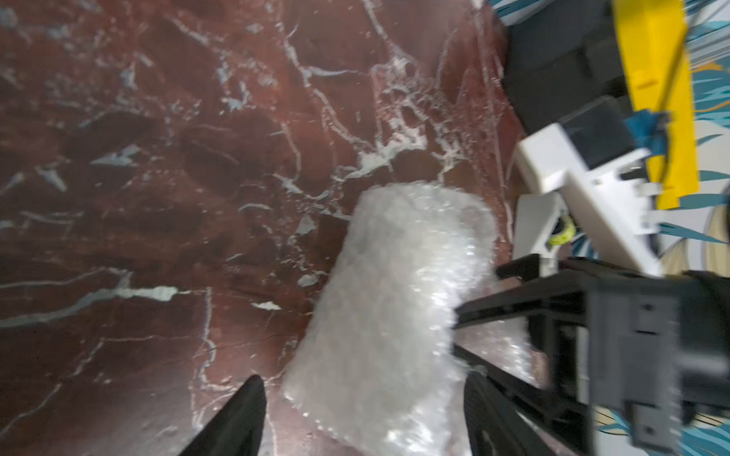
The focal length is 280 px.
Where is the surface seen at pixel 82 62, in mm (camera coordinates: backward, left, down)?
(-114, 117, -64)

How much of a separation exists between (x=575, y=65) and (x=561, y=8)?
105 mm

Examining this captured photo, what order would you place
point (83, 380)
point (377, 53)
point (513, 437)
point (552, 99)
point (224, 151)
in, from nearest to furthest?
point (513, 437) → point (83, 380) → point (224, 151) → point (377, 53) → point (552, 99)

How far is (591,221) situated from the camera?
5.87 inches

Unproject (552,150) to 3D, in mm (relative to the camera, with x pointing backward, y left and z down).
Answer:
(-151, -101, -39)

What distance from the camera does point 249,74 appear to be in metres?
0.16

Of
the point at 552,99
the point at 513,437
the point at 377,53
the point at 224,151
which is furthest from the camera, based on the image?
the point at 552,99

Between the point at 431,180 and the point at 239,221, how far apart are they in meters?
0.19

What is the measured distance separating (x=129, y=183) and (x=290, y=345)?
0.11 m

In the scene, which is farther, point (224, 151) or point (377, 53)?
point (377, 53)

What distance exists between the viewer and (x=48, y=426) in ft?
0.33

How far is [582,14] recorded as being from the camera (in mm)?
351

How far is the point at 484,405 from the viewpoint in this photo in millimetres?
79

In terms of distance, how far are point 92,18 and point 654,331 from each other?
26.0 centimetres

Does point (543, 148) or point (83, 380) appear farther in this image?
point (543, 148)

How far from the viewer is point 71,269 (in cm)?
10.7

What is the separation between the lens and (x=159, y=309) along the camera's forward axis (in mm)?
123

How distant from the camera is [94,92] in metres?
0.12

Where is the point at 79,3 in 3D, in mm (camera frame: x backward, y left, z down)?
(-115, 120, -88)

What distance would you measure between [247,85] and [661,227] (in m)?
0.73

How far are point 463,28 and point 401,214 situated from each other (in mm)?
331

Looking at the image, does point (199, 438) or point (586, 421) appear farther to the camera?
point (586, 421)

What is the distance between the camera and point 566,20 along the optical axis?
37.3 centimetres
